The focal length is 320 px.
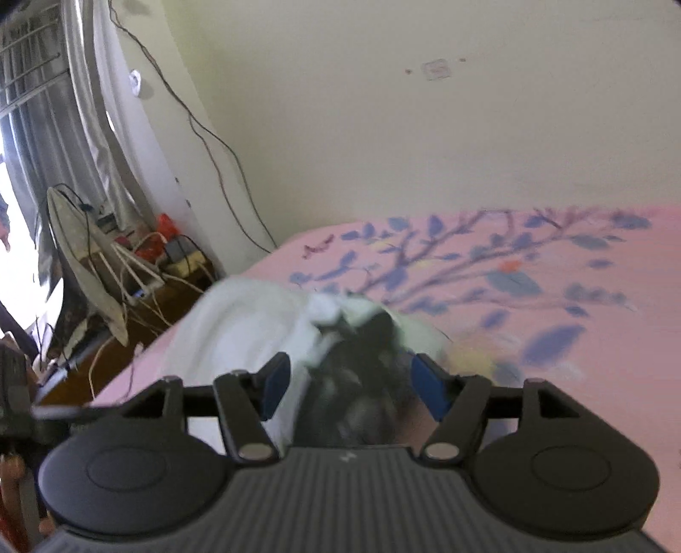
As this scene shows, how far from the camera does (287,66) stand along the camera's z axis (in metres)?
0.426

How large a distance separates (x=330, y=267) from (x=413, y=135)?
221mm

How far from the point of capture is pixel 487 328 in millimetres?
233

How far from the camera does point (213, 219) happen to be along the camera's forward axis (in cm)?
71.3

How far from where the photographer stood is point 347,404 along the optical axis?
0.516ft

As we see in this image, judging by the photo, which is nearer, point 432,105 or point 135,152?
point 432,105

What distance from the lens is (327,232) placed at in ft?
1.960

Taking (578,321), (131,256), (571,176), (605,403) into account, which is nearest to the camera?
(605,403)

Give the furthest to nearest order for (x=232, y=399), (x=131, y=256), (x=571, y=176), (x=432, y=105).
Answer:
(x=131, y=256)
(x=432, y=105)
(x=571, y=176)
(x=232, y=399)

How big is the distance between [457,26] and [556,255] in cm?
27.7

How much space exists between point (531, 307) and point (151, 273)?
0.800 m

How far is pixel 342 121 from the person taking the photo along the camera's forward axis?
44.2cm

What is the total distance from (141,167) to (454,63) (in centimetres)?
91.0

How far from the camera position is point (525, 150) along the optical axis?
1.004 feet

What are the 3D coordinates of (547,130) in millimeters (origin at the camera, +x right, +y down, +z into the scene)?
(223, -175, 272)

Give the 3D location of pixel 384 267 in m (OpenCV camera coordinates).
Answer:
(0.044, -0.023, 0.394)

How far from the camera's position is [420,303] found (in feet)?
0.986

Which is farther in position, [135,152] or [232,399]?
[135,152]

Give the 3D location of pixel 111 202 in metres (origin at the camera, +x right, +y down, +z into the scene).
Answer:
(-0.887, -0.313, 0.908)

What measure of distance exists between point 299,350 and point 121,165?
1.112m

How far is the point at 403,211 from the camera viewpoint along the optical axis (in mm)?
487

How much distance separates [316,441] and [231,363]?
0.096 m

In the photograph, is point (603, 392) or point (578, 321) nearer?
point (603, 392)
